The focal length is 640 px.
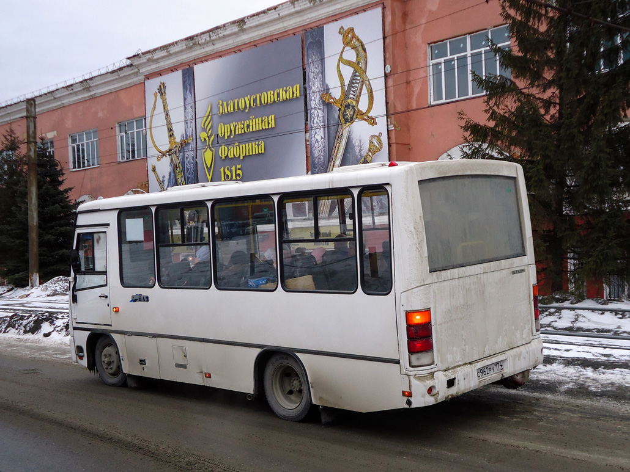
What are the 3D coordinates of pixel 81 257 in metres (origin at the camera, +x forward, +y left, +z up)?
(8.95, 3.27, -0.31)

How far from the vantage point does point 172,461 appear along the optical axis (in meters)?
5.47

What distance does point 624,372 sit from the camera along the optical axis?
296 inches

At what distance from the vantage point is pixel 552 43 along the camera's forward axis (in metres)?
12.9

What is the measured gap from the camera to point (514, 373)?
6129 millimetres

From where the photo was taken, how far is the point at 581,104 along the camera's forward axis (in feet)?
40.6

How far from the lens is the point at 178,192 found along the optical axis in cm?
755

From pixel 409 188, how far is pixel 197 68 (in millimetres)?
23516

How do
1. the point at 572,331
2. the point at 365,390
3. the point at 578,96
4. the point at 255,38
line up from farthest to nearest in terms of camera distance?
1. the point at 255,38
2. the point at 578,96
3. the point at 572,331
4. the point at 365,390

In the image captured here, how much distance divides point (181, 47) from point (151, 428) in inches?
942

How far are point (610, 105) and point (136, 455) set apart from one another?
10219 mm

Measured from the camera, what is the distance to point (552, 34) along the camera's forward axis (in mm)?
12797

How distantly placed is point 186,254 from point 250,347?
149cm

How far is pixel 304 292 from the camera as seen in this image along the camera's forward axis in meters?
6.16

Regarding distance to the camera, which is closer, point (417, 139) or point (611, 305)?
point (611, 305)

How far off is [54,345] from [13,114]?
103 ft

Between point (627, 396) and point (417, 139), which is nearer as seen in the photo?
point (627, 396)

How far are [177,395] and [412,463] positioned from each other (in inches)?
161

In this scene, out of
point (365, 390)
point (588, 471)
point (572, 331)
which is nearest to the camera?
point (588, 471)

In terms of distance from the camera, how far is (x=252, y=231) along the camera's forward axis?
6684mm

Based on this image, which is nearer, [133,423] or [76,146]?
[133,423]

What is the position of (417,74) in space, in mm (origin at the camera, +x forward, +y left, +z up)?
(20266, -3253, 5127)

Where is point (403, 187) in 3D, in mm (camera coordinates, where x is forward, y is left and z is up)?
(5422, -756, 416)
